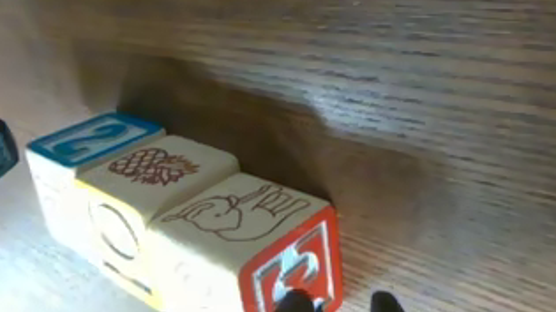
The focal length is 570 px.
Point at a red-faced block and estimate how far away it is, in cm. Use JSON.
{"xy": [246, 242], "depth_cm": 11.6}
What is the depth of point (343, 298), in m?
0.140
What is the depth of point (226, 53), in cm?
13.6
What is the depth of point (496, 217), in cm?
10.4
